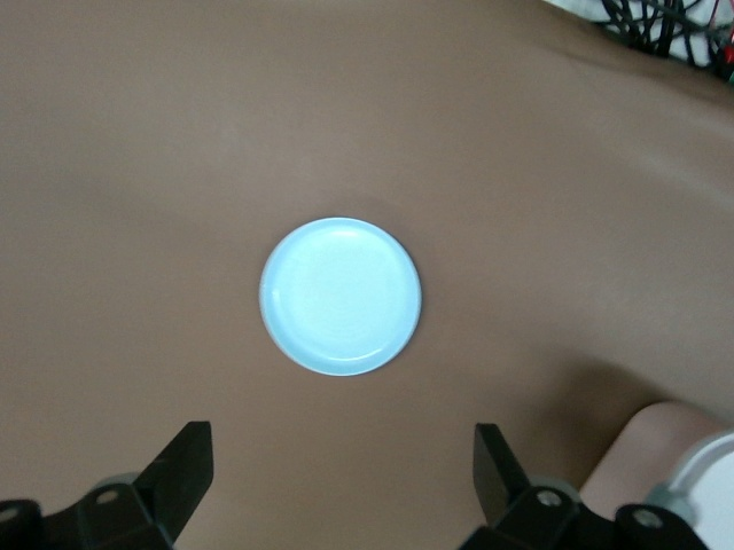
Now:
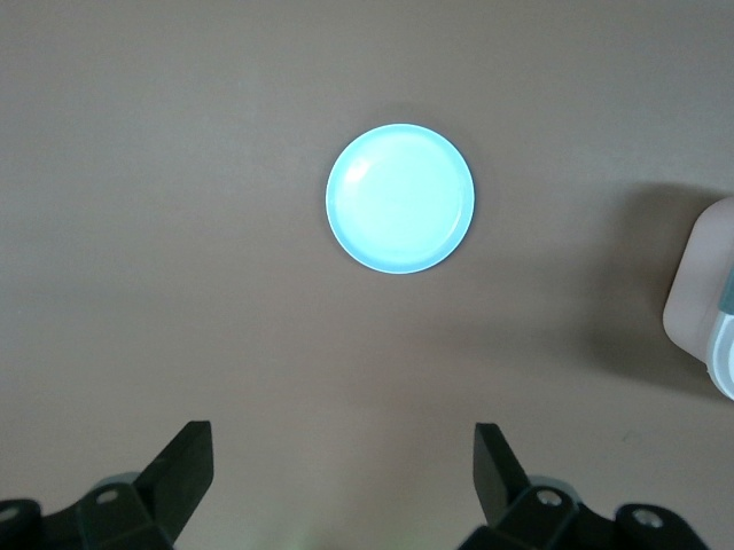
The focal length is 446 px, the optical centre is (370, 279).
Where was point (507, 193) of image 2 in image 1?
[453, 323]
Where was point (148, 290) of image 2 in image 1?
[56, 302]
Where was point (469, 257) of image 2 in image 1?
[396, 376]
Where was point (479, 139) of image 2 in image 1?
[441, 260]
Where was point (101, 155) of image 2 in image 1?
[51, 150]
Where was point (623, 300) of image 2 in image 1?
[540, 470]
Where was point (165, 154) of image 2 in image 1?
[118, 170]
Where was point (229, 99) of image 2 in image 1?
[200, 137]
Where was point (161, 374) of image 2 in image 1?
[41, 392]
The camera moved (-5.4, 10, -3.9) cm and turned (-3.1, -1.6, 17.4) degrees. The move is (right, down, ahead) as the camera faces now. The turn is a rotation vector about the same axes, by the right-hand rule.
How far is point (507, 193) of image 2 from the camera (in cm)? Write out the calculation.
In image 1: (453, 323)
Lens distortion: small
Without the rotation = (453, 323) rotated by (3.1, 1.6, -17.4) degrees = (471, 271)
Disparity in y = 271 - 193 = 78 px
Pixels from centre = 271 - 279 = -8 px
Depth = (focal length * move down - pixels from centre * move ahead) / disparity = (446 * 10 - (-8) * (-3.9)) / 78 = (4460 - 31.2) / 78 = 4428.8 / 78 = 56.8 cm
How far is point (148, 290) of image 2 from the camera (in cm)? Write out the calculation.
In image 1: (56, 302)
Lens distortion: small
Without the rotation = (56, 302) rotated by (3.1, 1.6, -17.4) degrees = (93, 367)
Disparity in y = 367 - 290 = 77 px
Pixels from centre = 367 - 279 = 88 px
Depth = (focal length * move down - pixels from centre * move ahead) / disparity = (446 * 10 - 88 * (-3.9)) / 77 = (4460 - (-343.2)) / 77 = 4803.2 / 77 = 62.4 cm
